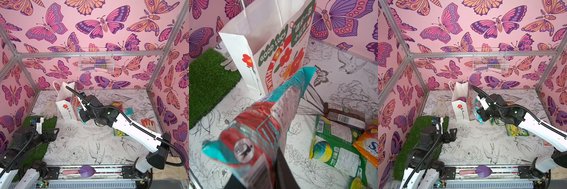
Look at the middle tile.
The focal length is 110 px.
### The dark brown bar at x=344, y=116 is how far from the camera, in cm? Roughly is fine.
I'd say 40 cm.

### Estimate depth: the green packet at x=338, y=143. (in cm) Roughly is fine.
It's 36 cm away.

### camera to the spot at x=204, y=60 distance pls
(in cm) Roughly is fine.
I'd say 46 cm.

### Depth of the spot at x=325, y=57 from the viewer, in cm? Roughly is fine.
The camera is 51 cm from the spot at x=325, y=57.

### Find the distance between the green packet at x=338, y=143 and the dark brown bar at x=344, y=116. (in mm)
My estimate is 91 mm.

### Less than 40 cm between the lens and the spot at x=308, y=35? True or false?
true

